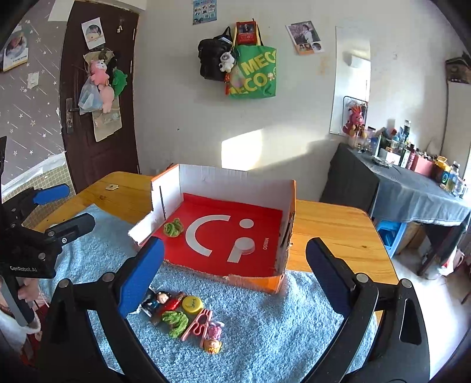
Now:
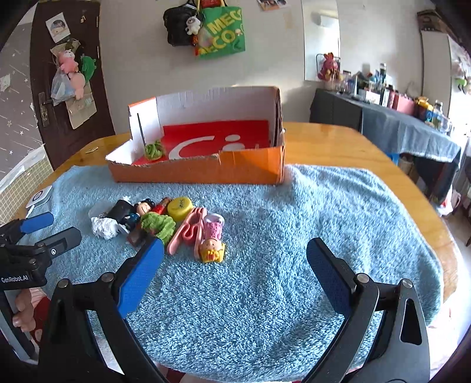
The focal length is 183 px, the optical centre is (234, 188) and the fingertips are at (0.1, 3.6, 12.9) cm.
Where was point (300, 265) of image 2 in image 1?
[268, 364]
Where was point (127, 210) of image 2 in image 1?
[148, 295]
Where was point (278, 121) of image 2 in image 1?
[289, 230]
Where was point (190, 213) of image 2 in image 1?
[200, 313]
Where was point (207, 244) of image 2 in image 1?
[209, 343]
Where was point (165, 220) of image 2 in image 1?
[181, 319]
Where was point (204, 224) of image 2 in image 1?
[209, 325]
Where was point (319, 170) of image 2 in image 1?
[313, 280]
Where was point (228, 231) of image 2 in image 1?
[226, 331]
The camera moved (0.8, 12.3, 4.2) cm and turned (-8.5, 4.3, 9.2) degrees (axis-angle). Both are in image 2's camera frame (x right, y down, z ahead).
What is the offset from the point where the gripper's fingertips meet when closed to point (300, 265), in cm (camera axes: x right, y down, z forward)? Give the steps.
In image 1: (268, 364)
Lens distortion: too large to triangulate
Depth by eye ≈ 13.9 cm
Right of the camera ≈ 5.7 cm
Down from the camera ≈ 6.6 cm
Offset = (right, down, depth) - fingertips = (5.7, 6.6, 13.9) - (0.1, 3.6, 12.9) = (5.6, 3.0, 1.0) cm
Is that point where the fingertips would close? no
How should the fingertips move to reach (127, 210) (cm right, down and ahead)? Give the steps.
In image 1: (148, 295)
Lens distortion: too large to triangulate
Depth by eye ≈ 18.9 cm
Right of the camera ≈ -12.7 cm
Down from the camera ≈ 2.6 cm
Offset = (right, down, depth) - fingertips = (-12.7, 2.6, 18.9) - (0.1, 3.6, 12.9) = (-12.8, -1.0, 6.0) cm
Is that point where the fingertips would close? no
